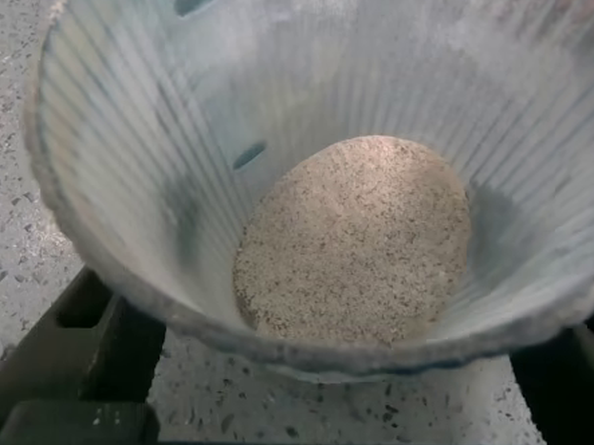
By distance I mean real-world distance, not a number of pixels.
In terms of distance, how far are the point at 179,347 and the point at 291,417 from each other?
0.043m

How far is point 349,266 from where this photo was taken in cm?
14.6

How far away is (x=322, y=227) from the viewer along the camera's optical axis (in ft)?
0.495

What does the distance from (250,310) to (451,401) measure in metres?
0.069

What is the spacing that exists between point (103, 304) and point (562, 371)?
83 mm

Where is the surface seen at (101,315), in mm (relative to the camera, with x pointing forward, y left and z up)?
(79, 36, -17)

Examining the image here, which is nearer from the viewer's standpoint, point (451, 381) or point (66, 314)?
point (66, 314)

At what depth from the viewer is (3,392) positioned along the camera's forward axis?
6.2 centimetres

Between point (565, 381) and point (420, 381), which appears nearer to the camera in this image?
point (565, 381)

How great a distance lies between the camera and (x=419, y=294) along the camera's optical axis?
0.141 metres

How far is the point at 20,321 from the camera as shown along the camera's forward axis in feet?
0.494

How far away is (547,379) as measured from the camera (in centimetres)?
7.9

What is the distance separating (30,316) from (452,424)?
0.477 ft

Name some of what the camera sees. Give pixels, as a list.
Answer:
- cup [365,162]

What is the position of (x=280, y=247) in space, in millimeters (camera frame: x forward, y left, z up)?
(150, 6, -8)

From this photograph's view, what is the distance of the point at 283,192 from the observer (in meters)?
0.156

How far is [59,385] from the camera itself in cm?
6.5
